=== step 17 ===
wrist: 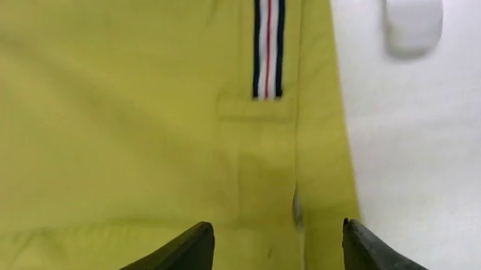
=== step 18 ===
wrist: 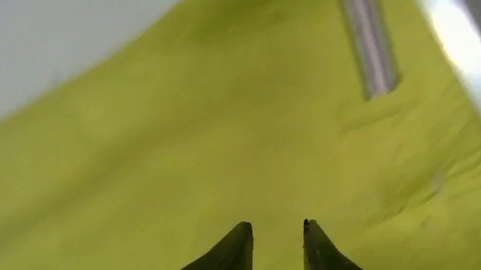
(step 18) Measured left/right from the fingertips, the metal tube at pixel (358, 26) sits 2 inches right.
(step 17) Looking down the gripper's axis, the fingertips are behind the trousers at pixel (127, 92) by 5 inches.
